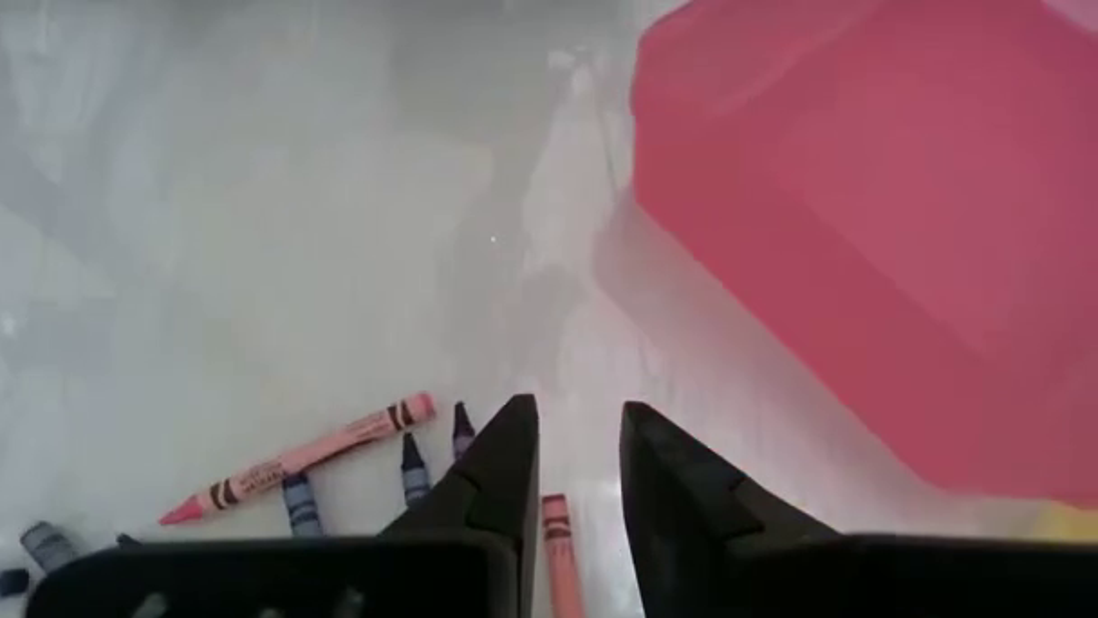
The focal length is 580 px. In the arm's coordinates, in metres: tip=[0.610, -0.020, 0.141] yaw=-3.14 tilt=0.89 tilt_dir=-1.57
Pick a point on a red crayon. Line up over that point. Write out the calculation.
Red crayon: at (558, 564)
Where the gripper would land: (554, 526)
Gap right in the image ≈ 0.001 m
Gap up in the image ≈ -0.012 m
Image right, in the arm's axes = (cos(yaw), sin(yaw)) = (cos(-3.14), sin(-3.14)) = (-1.000, -0.002)
Image up, in the arm's axes = (-sin(yaw), cos(yaw)) = (0.002, -1.000)
Move = gap right × image right + gap up × image up = 0.001 × (-1.000, -0.002) + (-0.012) × (0.002, -1.000) = (-0.001, 0.012) m
Target = tip + move = (0.610, -0.020) + (-0.001, 0.012) = (0.609, -0.008) m
Distance to move = √((-0.001)² + 0.012²) = 0.012 m
Already lined up (within 0.02 m)? 0.012 < 0.02, so yes
